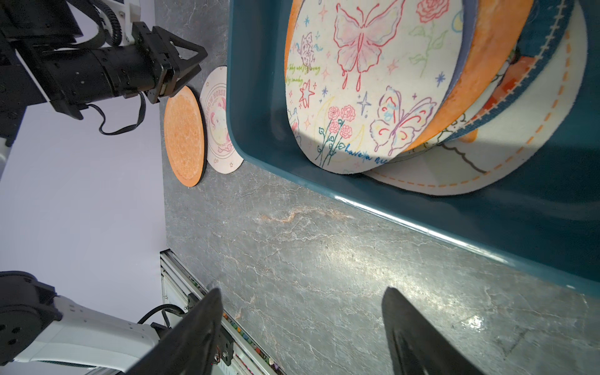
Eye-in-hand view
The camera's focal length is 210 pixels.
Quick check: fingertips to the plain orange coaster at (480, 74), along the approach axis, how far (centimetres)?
Looks like 9.8 cm.

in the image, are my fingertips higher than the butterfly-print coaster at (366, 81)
No.

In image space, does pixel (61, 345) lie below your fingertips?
Yes.

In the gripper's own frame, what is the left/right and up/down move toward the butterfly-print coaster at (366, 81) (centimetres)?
Move the gripper 5.7 cm right and 8.1 cm up.

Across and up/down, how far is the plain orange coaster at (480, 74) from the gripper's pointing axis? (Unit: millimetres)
The sideways and vertical offset from the gripper's axis to the plain orange coaster at (480, 74) is 122 mm right and 86 mm up.

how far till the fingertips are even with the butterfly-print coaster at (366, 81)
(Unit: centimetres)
Something like 14.2 cm.

